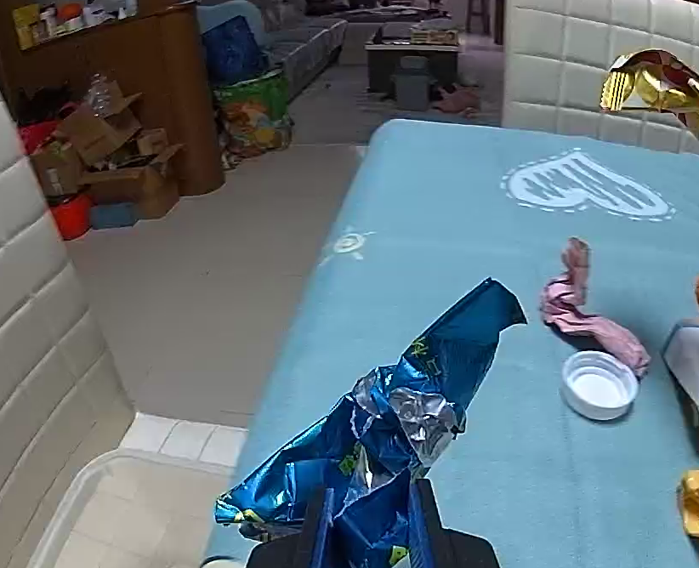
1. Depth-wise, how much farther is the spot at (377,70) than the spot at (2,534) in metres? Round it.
2.8 m.
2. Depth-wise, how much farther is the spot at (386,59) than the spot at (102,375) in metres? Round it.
2.5 m.
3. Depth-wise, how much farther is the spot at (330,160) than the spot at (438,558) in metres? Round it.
2.4 m.
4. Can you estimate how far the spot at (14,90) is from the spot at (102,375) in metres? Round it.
2.2 m.
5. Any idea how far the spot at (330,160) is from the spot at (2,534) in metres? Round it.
2.3 m.
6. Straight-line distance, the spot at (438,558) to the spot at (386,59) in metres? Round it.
3.4 m.
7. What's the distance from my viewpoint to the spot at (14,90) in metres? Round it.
2.0 m.
